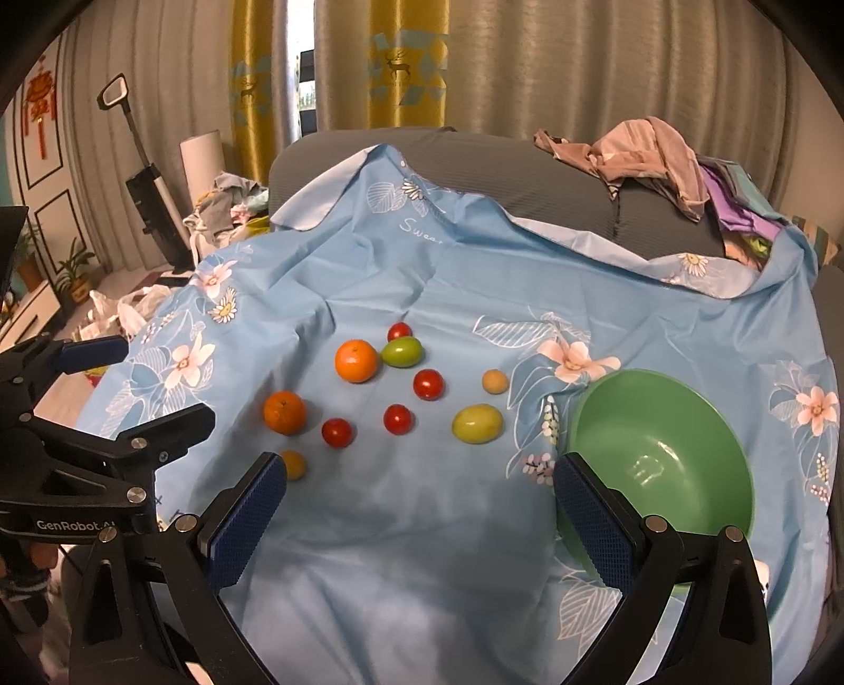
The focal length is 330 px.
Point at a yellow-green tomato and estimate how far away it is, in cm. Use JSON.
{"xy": [476, 424], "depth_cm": 27.8}
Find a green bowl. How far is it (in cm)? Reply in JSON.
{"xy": [652, 438], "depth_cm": 26.8}
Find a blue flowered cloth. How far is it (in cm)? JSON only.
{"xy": [414, 560], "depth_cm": 19.3}
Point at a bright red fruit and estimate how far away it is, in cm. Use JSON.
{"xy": [429, 386], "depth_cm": 31.7}
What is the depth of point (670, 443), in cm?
25.7
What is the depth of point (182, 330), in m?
0.385
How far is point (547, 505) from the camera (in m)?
0.214
